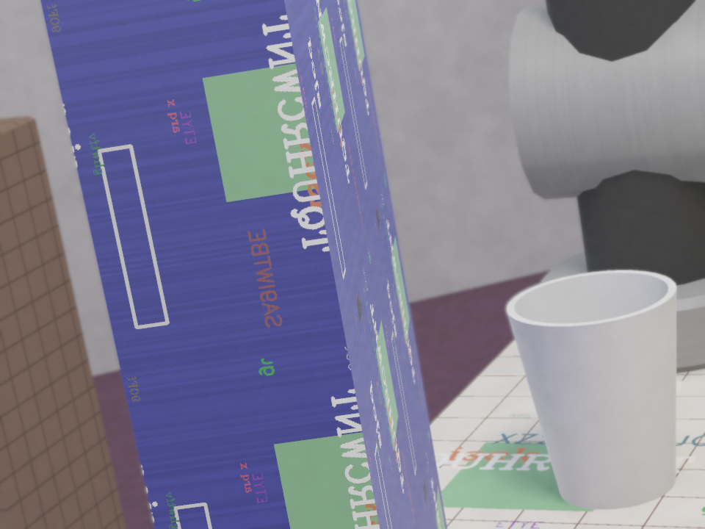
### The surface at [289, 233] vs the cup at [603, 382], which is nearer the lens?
the surface at [289, 233]

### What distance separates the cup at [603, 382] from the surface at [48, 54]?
2.6 m

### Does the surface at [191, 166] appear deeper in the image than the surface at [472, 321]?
no

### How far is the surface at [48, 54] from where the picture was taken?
3.2 m

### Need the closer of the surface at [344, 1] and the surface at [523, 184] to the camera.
the surface at [344, 1]

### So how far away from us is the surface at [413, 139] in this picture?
3.4 m

